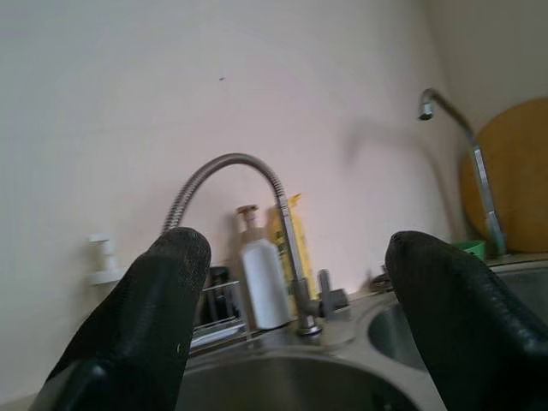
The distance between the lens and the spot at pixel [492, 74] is 773 millimetres.
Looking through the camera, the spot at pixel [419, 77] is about 817 millimetres away.
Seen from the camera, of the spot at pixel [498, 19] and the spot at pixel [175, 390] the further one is the spot at pixel [498, 19].
